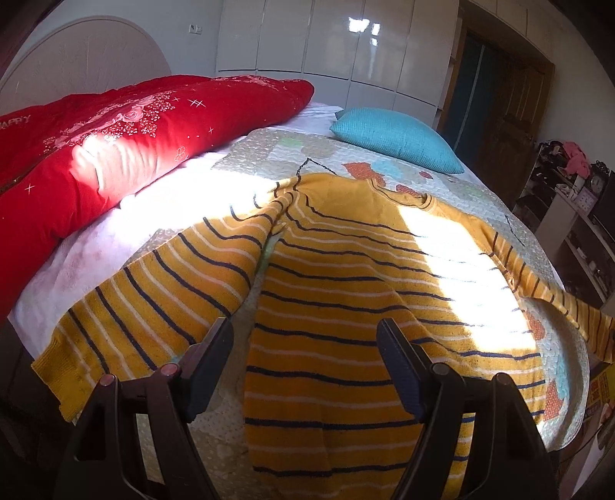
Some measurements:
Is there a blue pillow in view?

Yes, there is a blue pillow on the bed.

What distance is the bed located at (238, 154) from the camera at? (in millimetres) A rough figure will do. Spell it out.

Four hundred ninety millimetres

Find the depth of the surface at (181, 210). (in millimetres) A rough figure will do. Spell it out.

Three hundred twenty-eight millimetres

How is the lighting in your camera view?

Uneven, with bright sunlit patches

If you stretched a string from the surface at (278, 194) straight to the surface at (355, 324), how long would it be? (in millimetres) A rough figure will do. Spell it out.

Two hundred forty-three millimetres

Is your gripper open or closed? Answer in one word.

Open

